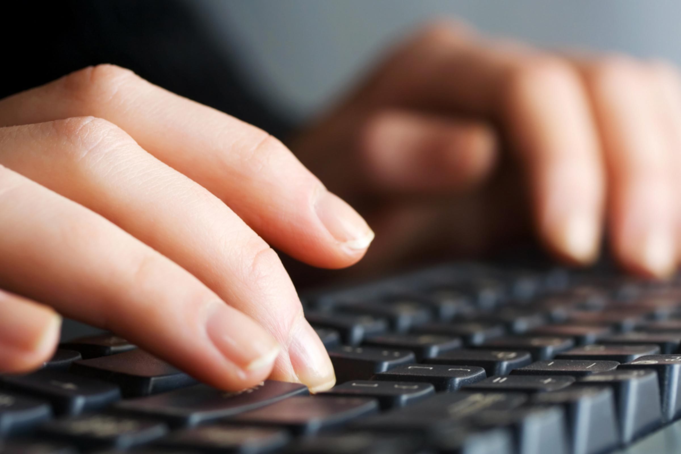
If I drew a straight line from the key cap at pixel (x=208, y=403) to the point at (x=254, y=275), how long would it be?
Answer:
approx. 3.6 centimetres
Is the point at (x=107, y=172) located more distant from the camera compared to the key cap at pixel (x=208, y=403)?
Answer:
yes
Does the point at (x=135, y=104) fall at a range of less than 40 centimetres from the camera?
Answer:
yes
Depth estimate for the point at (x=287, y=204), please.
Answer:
approx. 23.2 centimetres
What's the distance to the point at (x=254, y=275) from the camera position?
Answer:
approx. 21.0 centimetres
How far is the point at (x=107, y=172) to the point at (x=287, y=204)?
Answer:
approx. 4.1 centimetres
